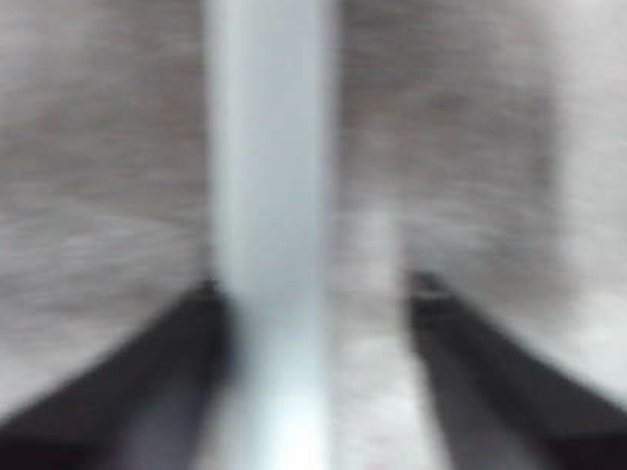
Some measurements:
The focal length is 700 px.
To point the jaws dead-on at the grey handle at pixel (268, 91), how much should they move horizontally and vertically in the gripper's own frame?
0.4 in to the left, then 1.6 in up
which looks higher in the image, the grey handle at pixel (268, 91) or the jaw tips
the grey handle at pixel (268, 91)
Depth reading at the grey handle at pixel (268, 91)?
4.5 in
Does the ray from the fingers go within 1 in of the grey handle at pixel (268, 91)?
nope
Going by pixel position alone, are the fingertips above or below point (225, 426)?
above
